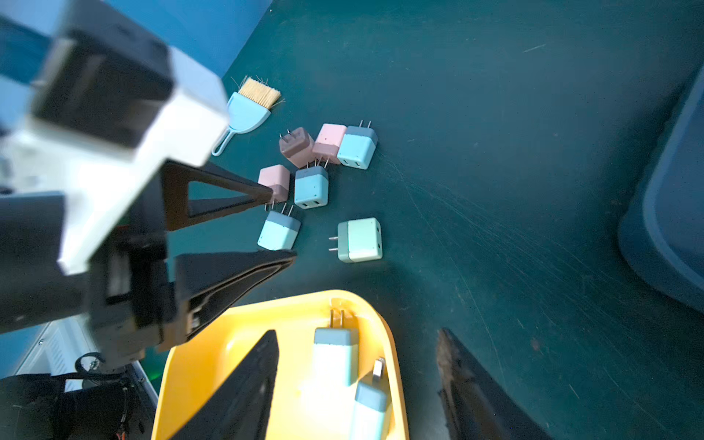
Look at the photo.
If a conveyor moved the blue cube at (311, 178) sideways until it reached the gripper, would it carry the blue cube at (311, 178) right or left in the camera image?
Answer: right
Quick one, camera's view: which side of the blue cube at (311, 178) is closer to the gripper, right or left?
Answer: right
